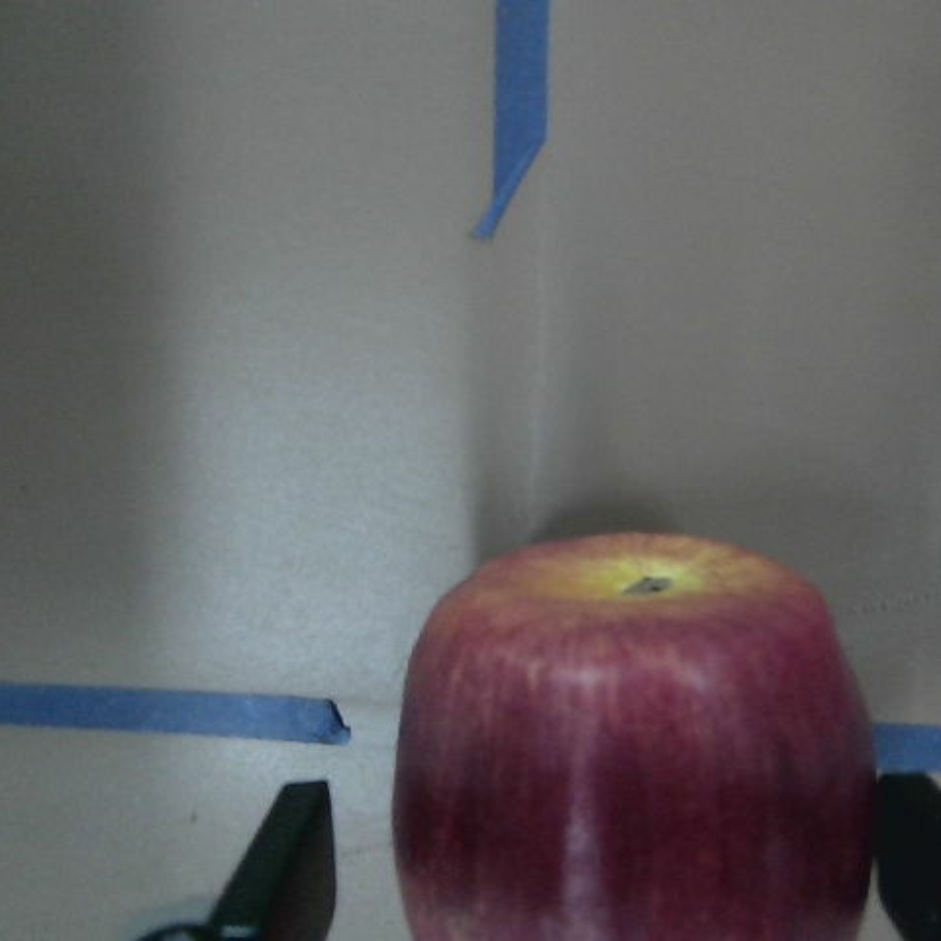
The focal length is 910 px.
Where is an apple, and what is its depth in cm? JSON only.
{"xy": [638, 763], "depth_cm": 12.1}
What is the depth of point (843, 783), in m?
0.133
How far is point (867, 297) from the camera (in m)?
0.171
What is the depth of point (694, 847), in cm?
12.1
